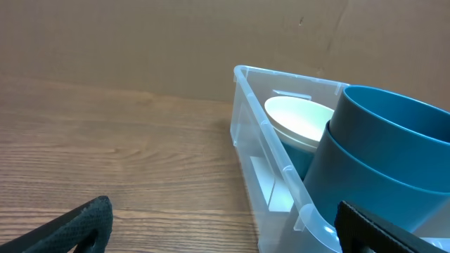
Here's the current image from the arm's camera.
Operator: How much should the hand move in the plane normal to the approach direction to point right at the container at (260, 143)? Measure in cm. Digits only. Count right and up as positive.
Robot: [4.4, -7.5]
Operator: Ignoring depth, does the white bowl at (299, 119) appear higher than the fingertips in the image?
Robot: yes
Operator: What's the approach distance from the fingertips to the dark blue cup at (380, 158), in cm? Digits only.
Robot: 4.8
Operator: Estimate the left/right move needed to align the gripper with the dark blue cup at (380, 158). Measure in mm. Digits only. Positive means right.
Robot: 97
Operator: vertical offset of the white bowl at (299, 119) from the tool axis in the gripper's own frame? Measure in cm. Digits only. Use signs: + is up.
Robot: -8.9
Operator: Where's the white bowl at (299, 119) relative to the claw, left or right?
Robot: right
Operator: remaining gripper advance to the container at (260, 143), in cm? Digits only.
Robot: 18.2
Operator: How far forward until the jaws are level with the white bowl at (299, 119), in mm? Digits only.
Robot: 287
